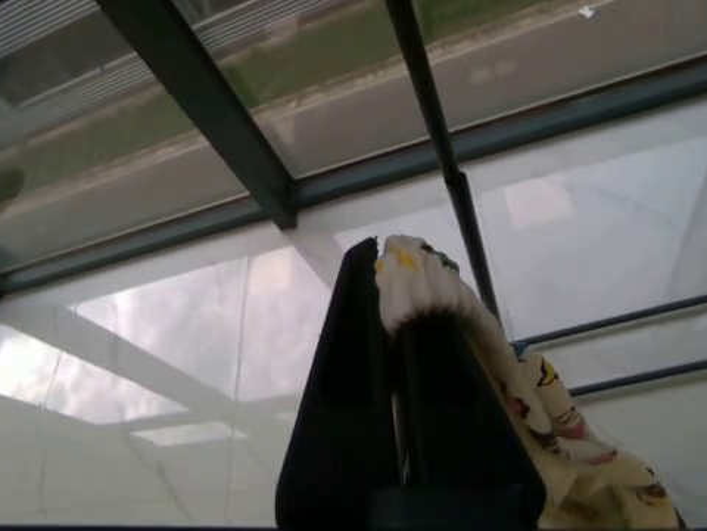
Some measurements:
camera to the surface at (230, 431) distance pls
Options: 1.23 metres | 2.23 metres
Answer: 1.23 metres
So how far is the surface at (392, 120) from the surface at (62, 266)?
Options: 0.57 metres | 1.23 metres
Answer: 1.23 metres
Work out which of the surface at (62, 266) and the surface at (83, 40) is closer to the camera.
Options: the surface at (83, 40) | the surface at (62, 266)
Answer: the surface at (83, 40)
